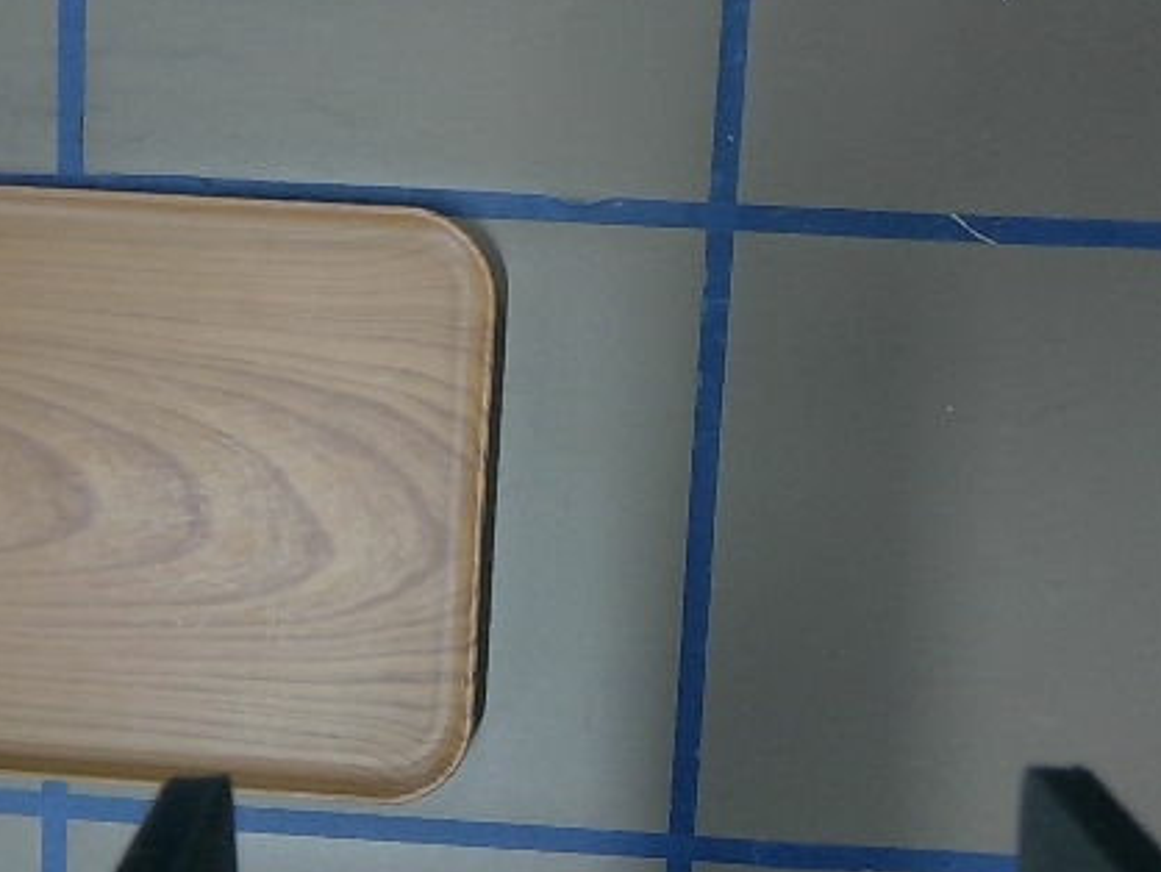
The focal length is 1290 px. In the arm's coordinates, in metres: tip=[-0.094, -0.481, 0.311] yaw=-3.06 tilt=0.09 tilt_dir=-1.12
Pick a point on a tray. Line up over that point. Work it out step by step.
Tray: pixel (62, 479)
Going straight down, the gripper lands at: (587, 469)
Gap right in the picture ≈ -0.201 m
Gap up in the picture ≈ -0.001 m
Picture right, in the arm's axes = (cos(yaw), sin(yaw)) = (cos(-3.06), sin(-3.06)) = (-0.997, -0.082)
Picture up, in the arm's axes = (-sin(yaw), cos(yaw)) = (0.082, -0.997)
Move = gap right * picture right + gap up * picture up = -0.201 * (-0.997, -0.082) + (-0.001) * (0.082, -0.997) = (0.200, 0.017) m
New position = tip + move = (-0.094, -0.481) + (0.200, 0.017) = (0.106, -0.464) m
Distance to move = sqrt(0.200^2 + 0.017^2) = 0.201 m
Lined up before moving (within 0.02 m)? 0.201 >= 0.02, so no
